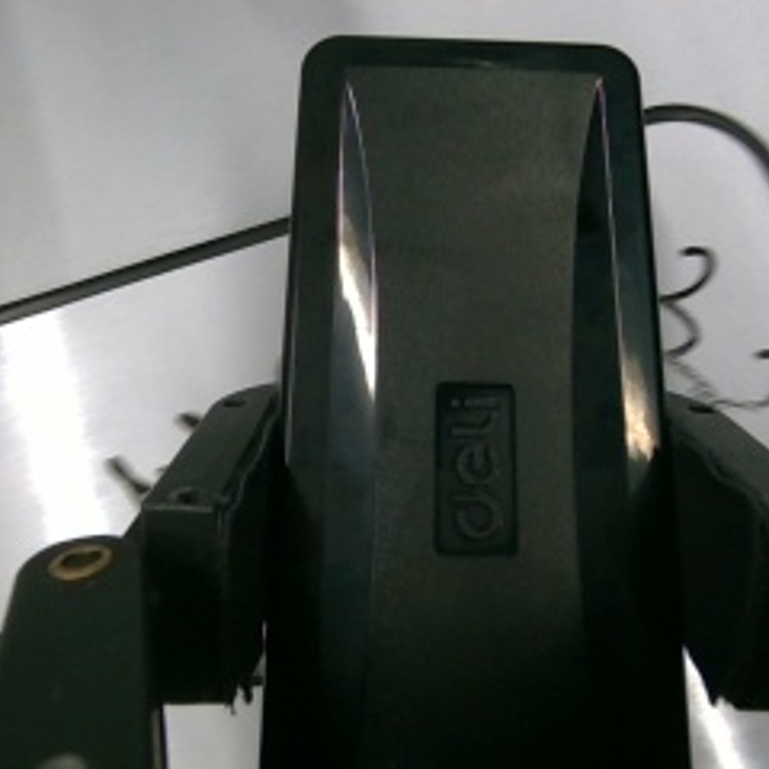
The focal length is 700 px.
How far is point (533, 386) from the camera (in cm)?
7.9
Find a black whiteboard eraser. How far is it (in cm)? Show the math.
Pixel: (463, 418)
Opposite edges: (286, 402), (658, 402)
Size in the image = 658 − 286 = 372 px
Actual size ≈ 4.2 cm
Depth = focal length × actual size / size in the image = 700 × 4.2 / 372 = 7.9 cm
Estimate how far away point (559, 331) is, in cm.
8.0
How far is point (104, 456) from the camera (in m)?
0.113
